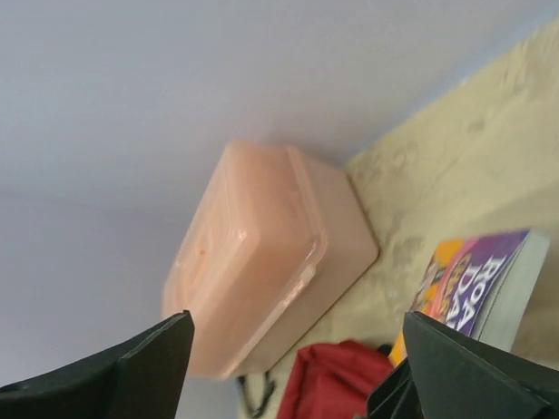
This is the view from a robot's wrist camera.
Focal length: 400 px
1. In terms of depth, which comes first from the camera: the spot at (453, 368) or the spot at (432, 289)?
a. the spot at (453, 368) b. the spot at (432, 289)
a. the spot at (453, 368)
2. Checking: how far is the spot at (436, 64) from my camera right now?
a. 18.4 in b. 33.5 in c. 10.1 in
a. 18.4 in
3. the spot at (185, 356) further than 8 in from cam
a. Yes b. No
b. No
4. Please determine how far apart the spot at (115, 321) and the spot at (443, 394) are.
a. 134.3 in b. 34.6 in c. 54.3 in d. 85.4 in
b. 34.6 in
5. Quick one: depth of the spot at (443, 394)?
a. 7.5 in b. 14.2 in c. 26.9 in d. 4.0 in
d. 4.0 in
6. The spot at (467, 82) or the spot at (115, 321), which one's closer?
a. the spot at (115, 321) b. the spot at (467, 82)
b. the spot at (467, 82)
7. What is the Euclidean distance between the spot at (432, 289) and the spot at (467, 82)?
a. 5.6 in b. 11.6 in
b. 11.6 in
